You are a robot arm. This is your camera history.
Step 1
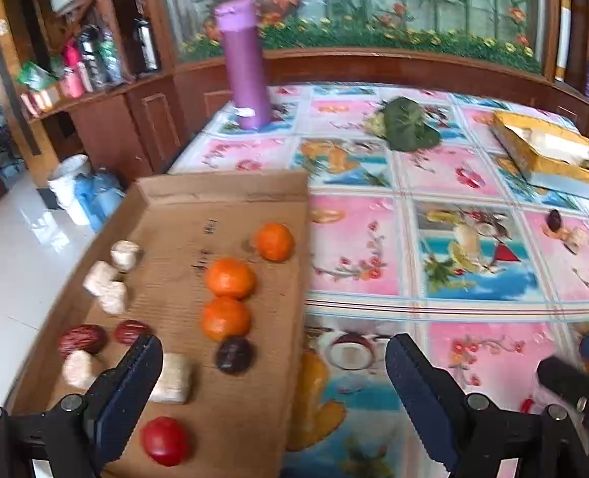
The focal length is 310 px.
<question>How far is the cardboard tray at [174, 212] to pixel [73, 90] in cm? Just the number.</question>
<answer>160.6</answer>
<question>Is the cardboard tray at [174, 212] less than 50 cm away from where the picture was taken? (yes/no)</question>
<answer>Yes</answer>
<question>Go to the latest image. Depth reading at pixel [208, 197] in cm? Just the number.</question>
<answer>34.2</answer>
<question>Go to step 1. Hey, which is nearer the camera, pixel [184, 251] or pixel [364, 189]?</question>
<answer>pixel [184, 251]</answer>
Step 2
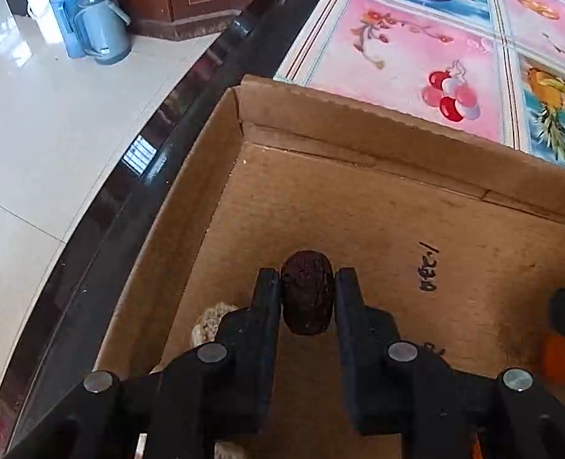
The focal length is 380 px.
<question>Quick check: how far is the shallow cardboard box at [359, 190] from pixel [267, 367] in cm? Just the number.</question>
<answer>11.1</answer>
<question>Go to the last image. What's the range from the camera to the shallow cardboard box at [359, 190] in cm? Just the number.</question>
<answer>17.3</answer>
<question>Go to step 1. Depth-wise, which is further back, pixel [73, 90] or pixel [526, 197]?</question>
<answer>pixel [73, 90]</answer>
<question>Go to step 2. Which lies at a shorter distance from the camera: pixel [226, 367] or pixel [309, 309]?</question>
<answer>pixel [226, 367]</answer>
